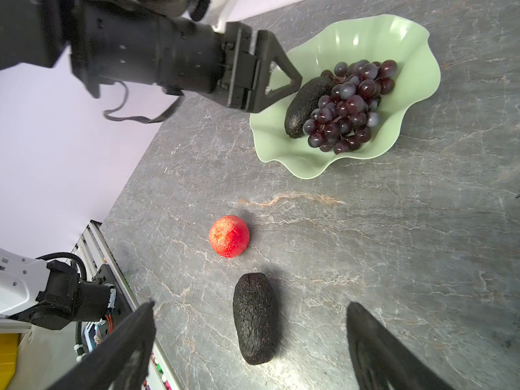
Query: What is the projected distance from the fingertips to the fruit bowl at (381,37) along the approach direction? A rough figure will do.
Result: About 27cm.
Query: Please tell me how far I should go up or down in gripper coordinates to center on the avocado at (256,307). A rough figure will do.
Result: 13cm down.
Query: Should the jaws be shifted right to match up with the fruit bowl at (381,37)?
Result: Yes.
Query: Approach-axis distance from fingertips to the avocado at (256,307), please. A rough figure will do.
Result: About 10cm.
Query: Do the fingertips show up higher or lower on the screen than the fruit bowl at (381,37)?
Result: Lower.
